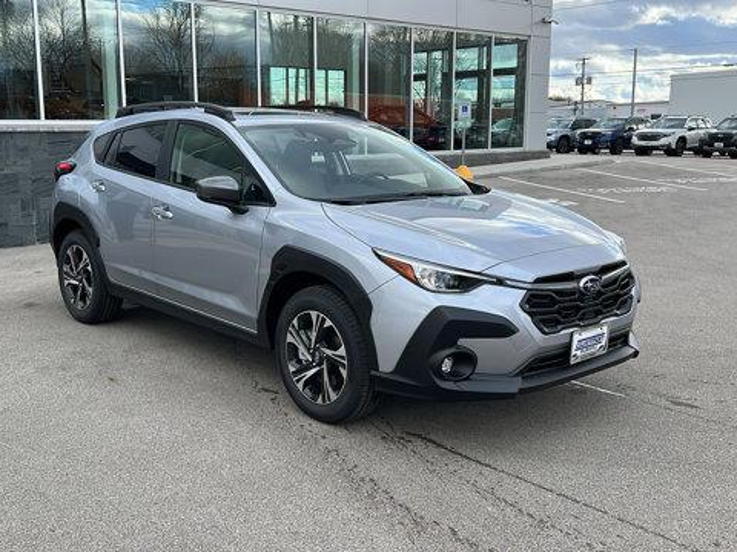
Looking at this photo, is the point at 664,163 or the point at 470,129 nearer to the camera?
the point at 470,129

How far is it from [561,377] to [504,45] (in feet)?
61.1

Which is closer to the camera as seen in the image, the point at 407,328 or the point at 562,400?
the point at 407,328

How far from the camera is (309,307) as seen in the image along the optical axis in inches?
169

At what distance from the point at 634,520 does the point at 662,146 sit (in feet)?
103

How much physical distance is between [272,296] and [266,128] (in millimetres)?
1243

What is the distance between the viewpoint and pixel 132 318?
21.9ft

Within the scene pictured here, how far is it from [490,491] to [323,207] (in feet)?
5.80

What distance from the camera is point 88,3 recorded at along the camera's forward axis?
13059mm

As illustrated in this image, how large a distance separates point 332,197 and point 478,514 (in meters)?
2.03

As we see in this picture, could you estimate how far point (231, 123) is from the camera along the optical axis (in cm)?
515

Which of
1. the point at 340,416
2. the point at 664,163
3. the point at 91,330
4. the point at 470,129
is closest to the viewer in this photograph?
the point at 340,416

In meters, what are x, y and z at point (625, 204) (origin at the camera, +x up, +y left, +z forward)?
(1.33, -4.80, 15.08)

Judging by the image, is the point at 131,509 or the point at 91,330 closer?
the point at 131,509

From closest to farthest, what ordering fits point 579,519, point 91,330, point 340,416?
point 579,519 < point 340,416 < point 91,330

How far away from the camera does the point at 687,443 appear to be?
4.19 m

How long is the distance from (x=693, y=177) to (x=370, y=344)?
18759mm

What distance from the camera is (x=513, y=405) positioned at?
4.69m

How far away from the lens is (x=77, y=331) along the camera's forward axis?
6.29 metres

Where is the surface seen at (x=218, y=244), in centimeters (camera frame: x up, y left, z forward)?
(19, 92, 488)

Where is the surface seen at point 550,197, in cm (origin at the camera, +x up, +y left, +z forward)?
(160, -368, 1633)

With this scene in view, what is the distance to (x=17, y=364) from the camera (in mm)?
5463

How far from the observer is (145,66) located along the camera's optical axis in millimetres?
13885
